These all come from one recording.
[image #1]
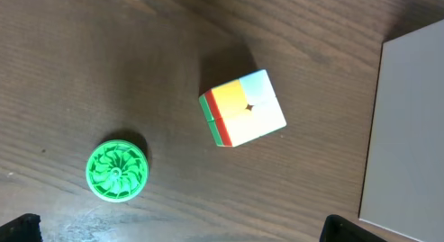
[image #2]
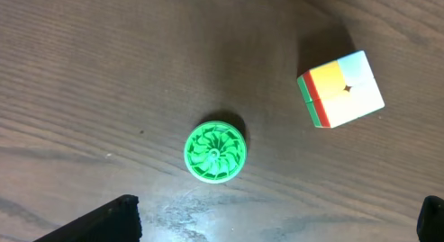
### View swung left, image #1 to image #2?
yes

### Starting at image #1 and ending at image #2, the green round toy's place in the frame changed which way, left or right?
right

